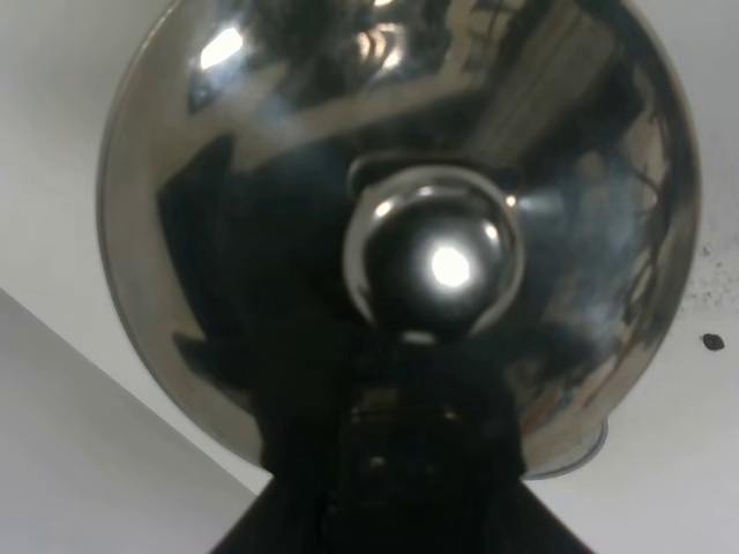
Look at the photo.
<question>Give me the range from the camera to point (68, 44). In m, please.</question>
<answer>0.271</answer>
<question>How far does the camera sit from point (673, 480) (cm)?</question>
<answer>35.1</answer>
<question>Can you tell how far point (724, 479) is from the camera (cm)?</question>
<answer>34.1</answer>
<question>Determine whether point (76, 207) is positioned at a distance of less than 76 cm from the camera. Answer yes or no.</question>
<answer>yes</answer>
